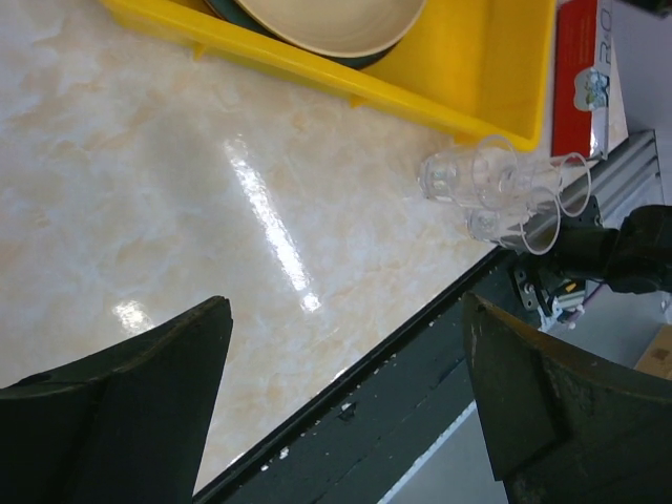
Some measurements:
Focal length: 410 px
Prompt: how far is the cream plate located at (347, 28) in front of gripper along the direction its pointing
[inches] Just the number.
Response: 9.8

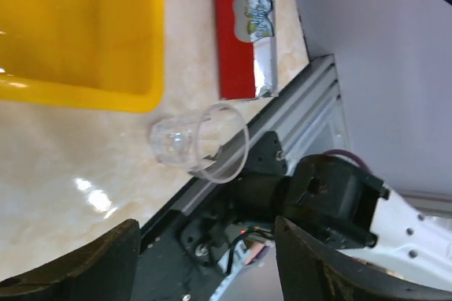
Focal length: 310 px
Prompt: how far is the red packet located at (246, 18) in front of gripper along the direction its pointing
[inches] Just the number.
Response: 9.4

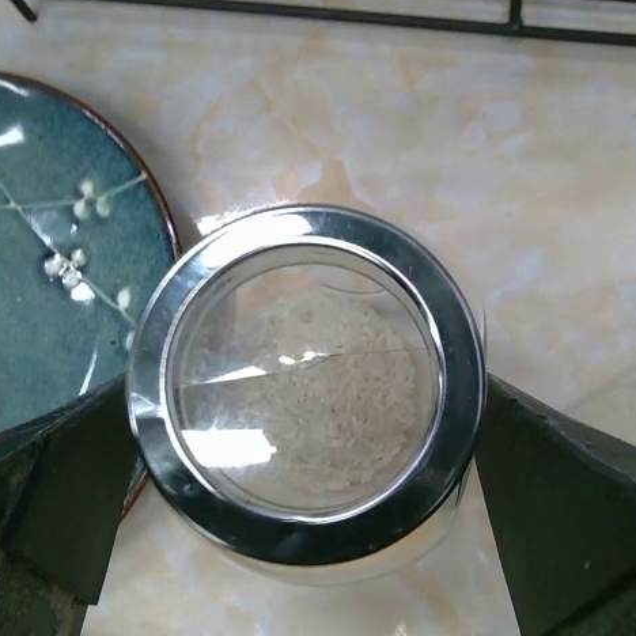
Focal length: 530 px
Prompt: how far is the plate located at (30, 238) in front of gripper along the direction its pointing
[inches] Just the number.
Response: 3.1

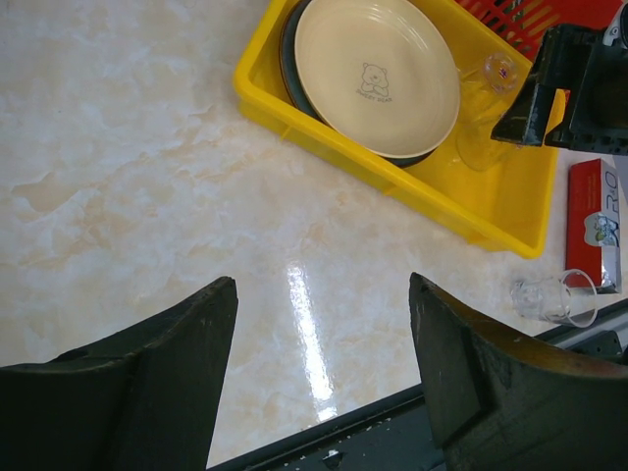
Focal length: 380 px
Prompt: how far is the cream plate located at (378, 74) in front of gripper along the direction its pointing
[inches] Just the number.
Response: 13.2

